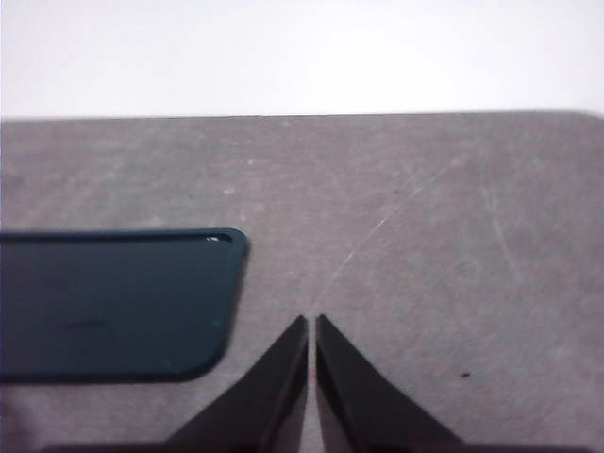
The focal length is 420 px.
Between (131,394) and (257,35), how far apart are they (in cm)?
54.1

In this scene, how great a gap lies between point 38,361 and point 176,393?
0.095 m

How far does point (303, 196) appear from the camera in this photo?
457 millimetres

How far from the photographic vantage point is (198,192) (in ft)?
1.543

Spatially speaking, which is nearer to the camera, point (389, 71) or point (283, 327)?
point (283, 327)

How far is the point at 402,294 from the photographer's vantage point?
1.053 feet

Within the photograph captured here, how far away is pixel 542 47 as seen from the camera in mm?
641

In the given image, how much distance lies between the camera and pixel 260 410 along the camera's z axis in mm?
74

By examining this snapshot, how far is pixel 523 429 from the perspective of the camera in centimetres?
22.8

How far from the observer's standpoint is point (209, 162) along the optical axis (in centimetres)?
54.0

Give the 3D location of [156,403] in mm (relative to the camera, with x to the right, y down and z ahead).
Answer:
(-88, 103, 247)

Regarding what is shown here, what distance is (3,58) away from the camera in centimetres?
65.1

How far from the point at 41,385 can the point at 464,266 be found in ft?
1.018

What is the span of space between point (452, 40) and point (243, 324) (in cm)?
54.8

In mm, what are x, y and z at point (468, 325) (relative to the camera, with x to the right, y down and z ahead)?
(109, 69, 294)

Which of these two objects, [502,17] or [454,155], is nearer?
[454,155]

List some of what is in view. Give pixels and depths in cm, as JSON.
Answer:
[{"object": "black tray", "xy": [104, 303], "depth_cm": 31.5}]

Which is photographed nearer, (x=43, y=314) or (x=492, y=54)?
(x=43, y=314)
